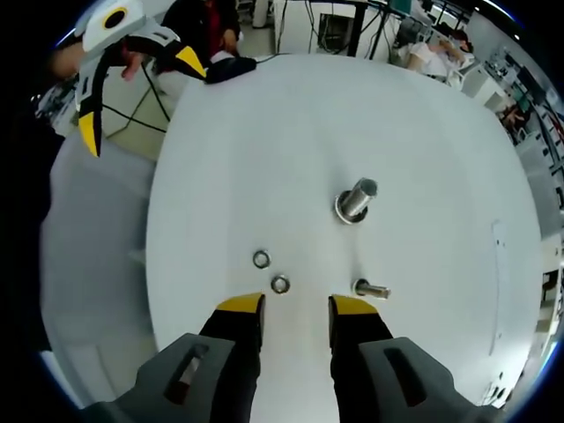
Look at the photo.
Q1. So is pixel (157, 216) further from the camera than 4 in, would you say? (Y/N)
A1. Y.

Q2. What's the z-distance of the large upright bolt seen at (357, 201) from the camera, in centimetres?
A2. The depth is 14.8 cm.

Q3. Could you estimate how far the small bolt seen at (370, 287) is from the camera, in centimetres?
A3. It's roughly 14.6 cm from the lens.

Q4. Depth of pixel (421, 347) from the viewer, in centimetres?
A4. Close to 14.4 cm.

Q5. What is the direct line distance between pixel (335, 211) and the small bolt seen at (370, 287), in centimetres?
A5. Just about 8.2 cm.

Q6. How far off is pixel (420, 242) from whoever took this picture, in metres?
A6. Roughly 0.185 m from the viewpoint.

